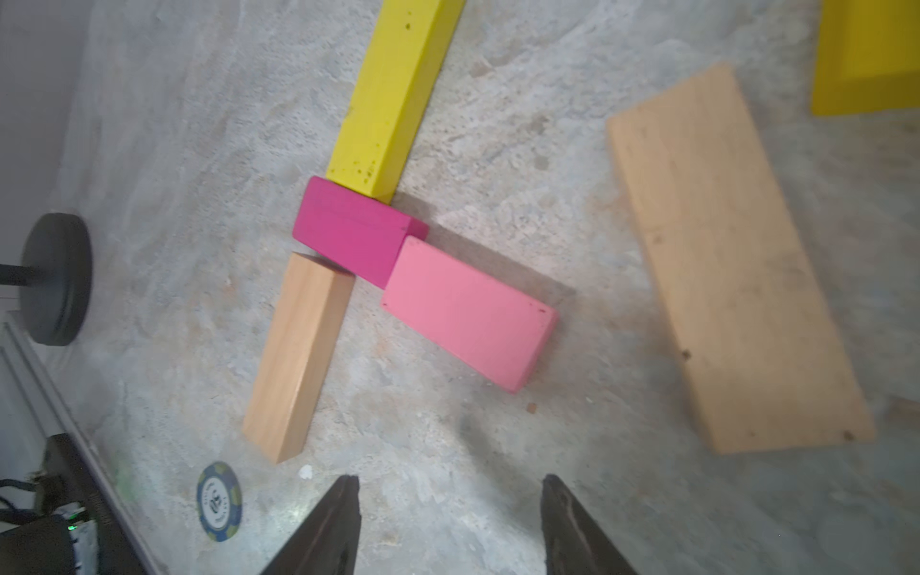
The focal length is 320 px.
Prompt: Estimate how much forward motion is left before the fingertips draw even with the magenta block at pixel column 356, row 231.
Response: 7.1 cm from the fingertips.

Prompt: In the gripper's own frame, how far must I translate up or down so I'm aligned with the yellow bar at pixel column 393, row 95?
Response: Shift 10.0 cm up.

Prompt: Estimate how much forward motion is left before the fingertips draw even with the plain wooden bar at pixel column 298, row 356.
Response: 6.0 cm from the fingertips.

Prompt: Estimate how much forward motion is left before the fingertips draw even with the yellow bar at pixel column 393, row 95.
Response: 8.9 cm from the fingertips.

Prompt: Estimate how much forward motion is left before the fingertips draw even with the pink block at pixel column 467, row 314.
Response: 3.5 cm from the fingertips.

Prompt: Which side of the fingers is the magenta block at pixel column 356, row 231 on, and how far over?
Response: Estimate: 3.9 cm to the left.

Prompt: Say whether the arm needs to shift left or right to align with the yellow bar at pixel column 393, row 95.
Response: Left, as far as I can tell.

